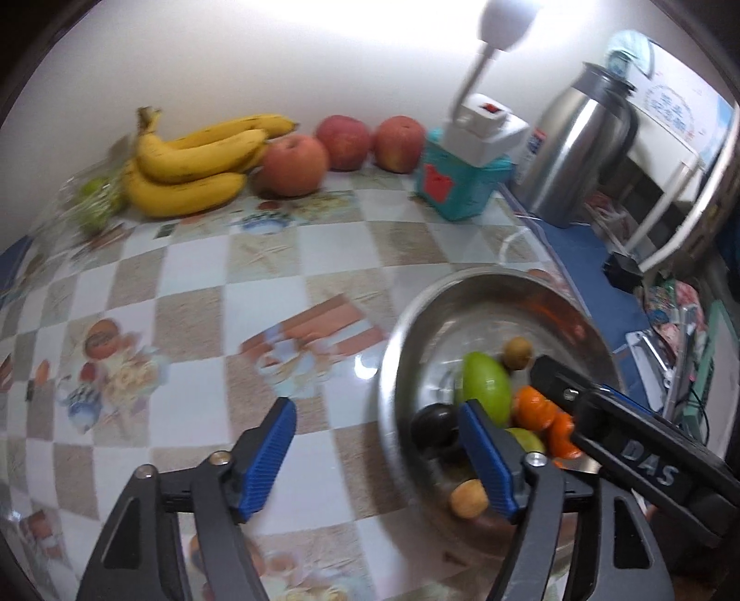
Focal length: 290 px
Prompt: The surface at (264, 157) vs the steel bowl at (407, 324), which is nearer the lens? Tell me briefly.
Response: Looks like the steel bowl at (407, 324).

